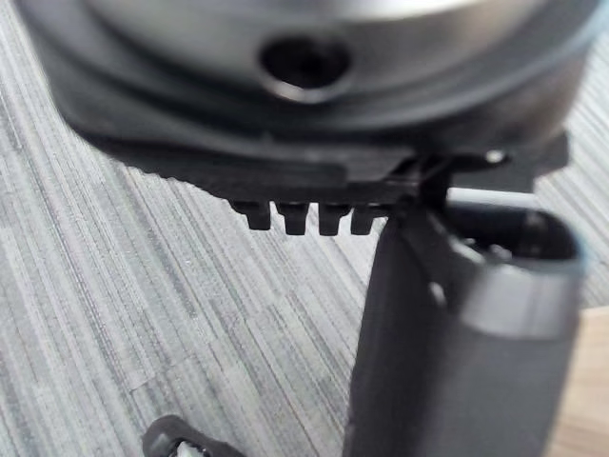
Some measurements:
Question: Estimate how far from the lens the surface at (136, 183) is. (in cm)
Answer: 53.4 cm

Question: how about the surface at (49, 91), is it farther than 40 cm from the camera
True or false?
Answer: True

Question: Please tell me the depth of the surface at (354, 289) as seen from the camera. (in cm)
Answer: 58.9 cm

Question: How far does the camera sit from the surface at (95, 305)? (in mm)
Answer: 465 mm

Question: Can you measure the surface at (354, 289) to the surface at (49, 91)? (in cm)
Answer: 71.6 cm

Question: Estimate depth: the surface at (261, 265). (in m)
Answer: 0.551 m

